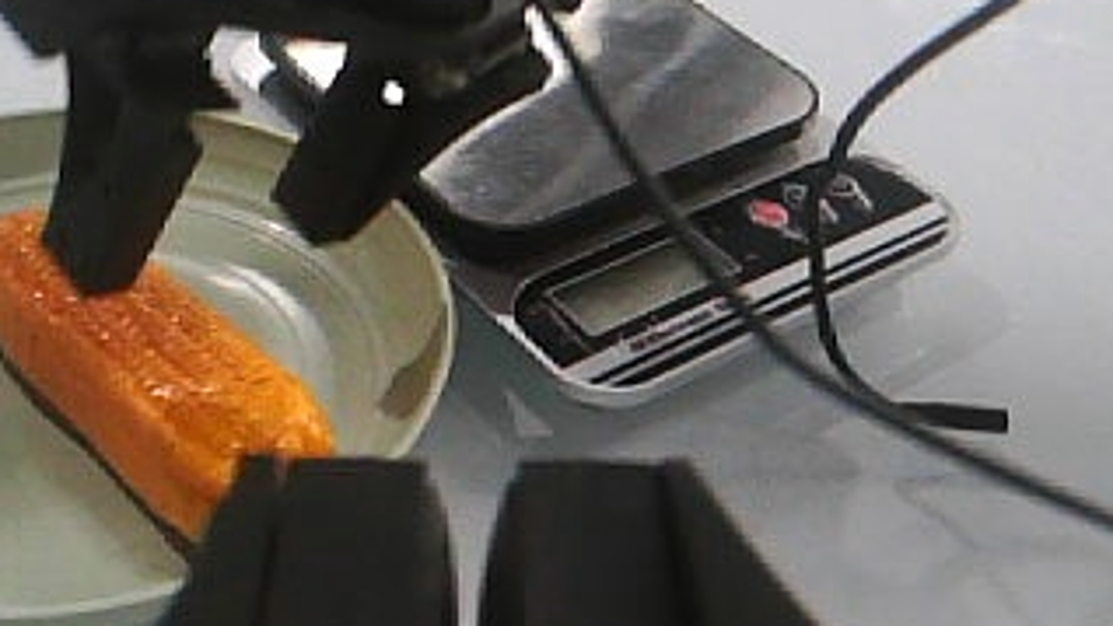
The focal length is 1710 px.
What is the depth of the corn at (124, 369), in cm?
41.3
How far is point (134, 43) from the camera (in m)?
0.339
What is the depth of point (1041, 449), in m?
0.461
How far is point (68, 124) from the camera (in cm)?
35.9
